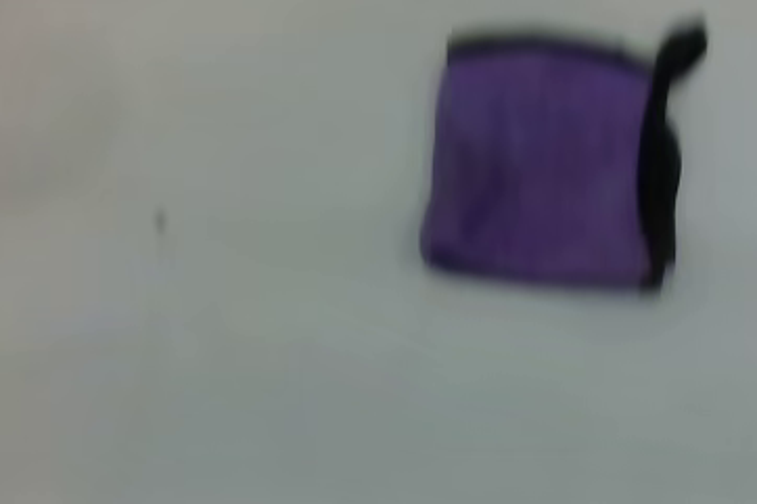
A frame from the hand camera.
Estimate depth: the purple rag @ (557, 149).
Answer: The purple rag @ (557, 149) sits about 56.2 centimeters away.
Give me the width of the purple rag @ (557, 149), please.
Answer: I'd put it at 10.9 centimeters.
